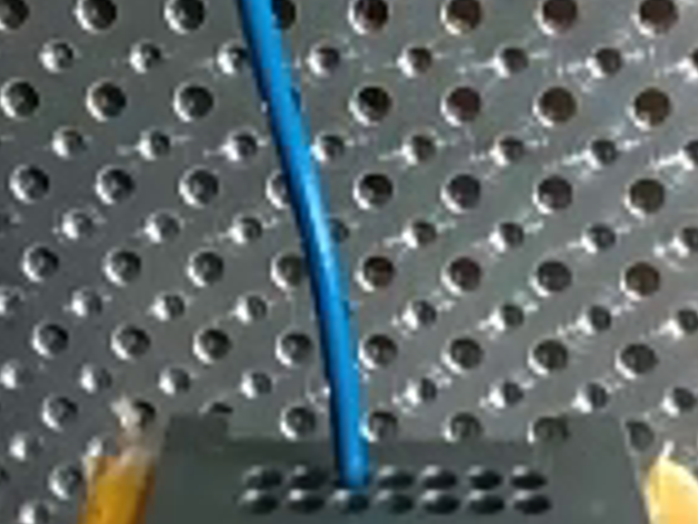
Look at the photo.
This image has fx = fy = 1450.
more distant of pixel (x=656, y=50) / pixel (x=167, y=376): pixel (x=167, y=376)
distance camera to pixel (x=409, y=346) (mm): 340
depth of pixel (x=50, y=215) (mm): 341
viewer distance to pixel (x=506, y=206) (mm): 323
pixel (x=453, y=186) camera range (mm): 328
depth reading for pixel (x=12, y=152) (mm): 336
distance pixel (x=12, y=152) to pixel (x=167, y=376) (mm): 65
